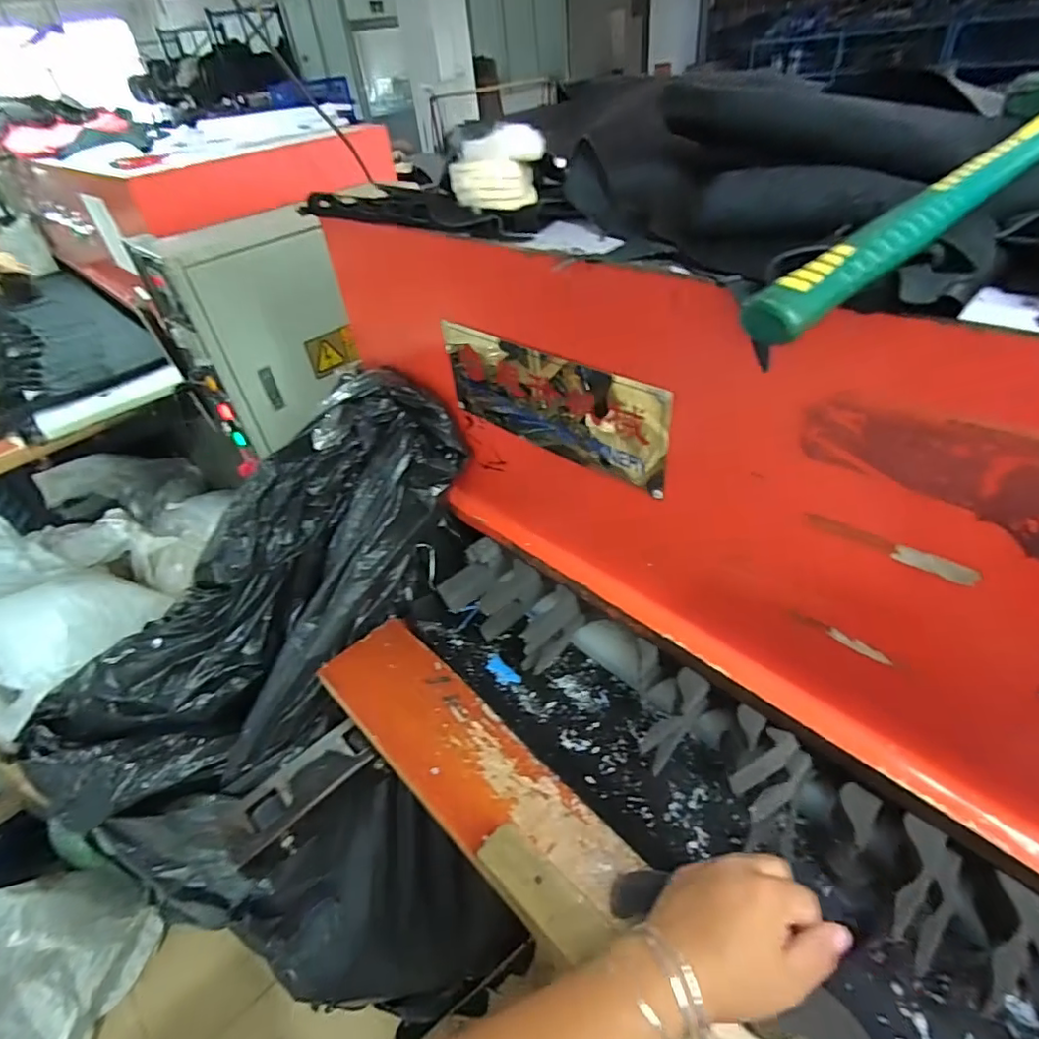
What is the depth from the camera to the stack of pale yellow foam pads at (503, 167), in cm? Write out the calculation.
Edge pixels: (448, 168), (533, 168)
Real size across the line of sight ≈ 7.6 cm
Size in pixels = 533 - 448 = 85 px
Focal length ≈ 560 px
Distance = focal length · real size / size in pixels = 560 · 7.6 / 85 = 50.1 cm
